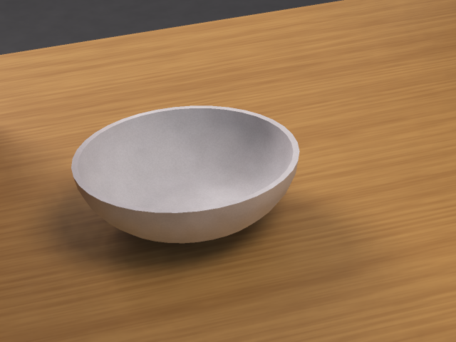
distance camera to point (x=224, y=219) (centimeters): 54.2
distance camera to the bowl located at (x=186, y=172) (centimeters): 62.5
distance camera to point (x=154, y=199) (centimeters): 60.6
distance camera to point (x=329, y=142) (centimeters): 65.9
distance camera to point (x=88, y=164) (centimeters): 59.7
distance camera to point (x=144, y=261) (centimeters): 56.3
